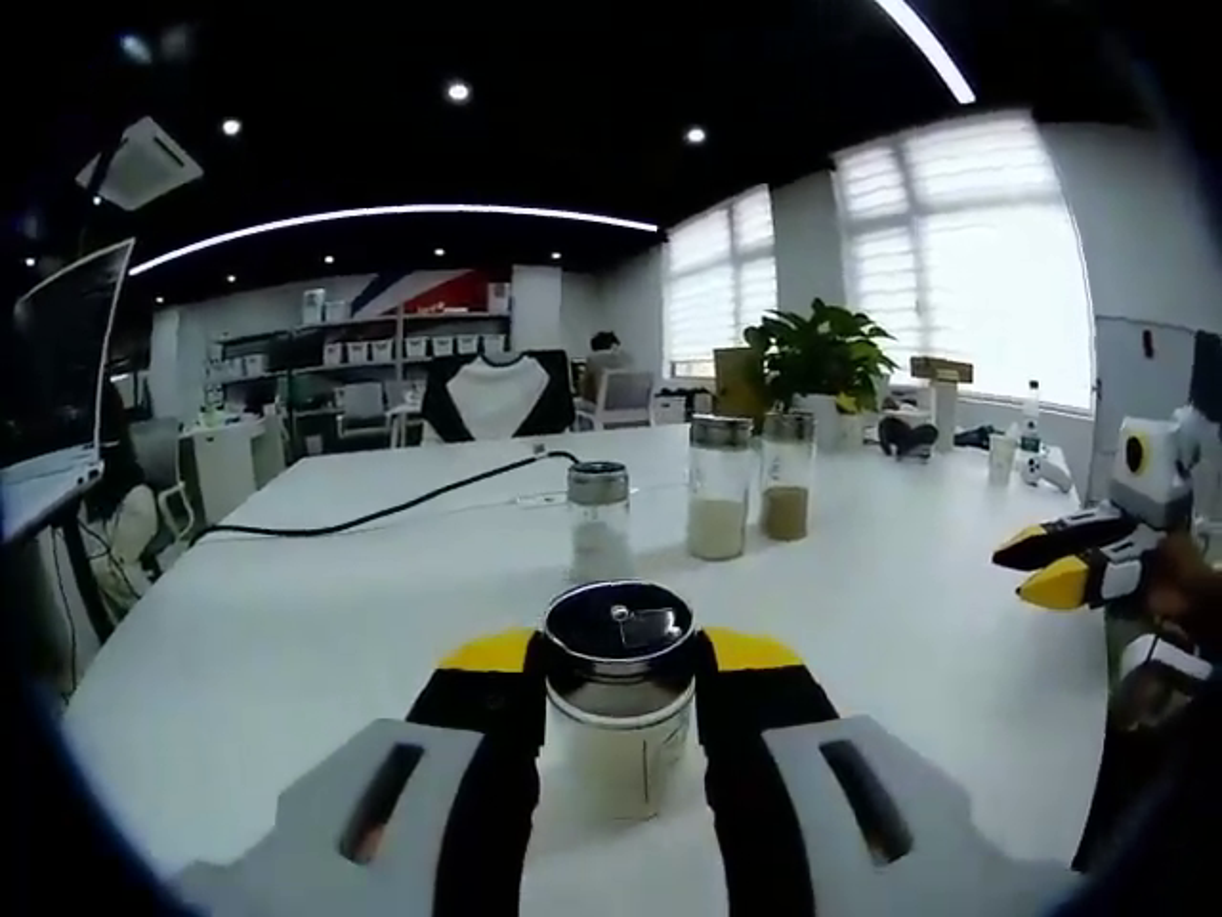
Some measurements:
Q1. If I flick the potted plant sideways toward whichever left-or-right border of the image is farthest, does it go right or left?
A1. left

Q2. If a depth map placed the seasoning bottle at [718, 457] at the distance where the potted plant really is, would the mapped distance for the seasoning bottle at [718, 457] be too low or too high?
A2. too high

